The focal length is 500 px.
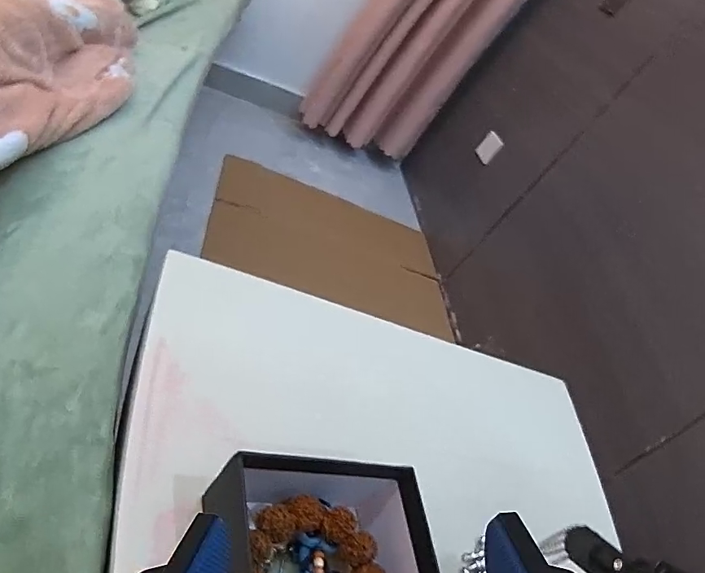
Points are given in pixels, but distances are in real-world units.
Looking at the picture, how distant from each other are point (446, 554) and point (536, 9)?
169.4cm

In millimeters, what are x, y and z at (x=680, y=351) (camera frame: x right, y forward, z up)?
(567, 730, -84)

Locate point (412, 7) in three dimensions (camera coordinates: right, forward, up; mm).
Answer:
(179, 1389, 883)

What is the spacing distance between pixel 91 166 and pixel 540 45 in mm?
1417

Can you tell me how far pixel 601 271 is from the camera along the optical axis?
37.29 inches

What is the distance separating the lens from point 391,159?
6.344 feet

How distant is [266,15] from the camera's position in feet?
4.917

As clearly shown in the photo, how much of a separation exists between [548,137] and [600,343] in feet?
2.003

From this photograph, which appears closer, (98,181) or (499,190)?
(98,181)

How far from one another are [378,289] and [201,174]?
550 mm

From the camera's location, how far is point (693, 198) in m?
0.792

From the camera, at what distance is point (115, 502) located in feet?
0.734

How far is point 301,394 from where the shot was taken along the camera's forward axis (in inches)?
13.03

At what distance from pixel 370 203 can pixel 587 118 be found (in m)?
0.732

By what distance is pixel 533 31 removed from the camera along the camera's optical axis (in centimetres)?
141.2

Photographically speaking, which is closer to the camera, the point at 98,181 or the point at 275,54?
the point at 98,181

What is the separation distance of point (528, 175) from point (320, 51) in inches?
33.78

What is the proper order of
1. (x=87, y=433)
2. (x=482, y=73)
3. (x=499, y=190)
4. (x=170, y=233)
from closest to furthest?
1. (x=87, y=433)
2. (x=170, y=233)
3. (x=499, y=190)
4. (x=482, y=73)

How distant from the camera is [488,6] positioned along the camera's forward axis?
55.64 inches

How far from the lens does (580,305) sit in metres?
0.973

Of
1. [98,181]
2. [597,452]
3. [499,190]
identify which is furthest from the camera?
[499,190]

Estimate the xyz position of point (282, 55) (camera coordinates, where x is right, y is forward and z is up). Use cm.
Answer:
(-23.7, 162.0, 82.0)

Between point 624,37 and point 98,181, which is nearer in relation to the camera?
point 98,181
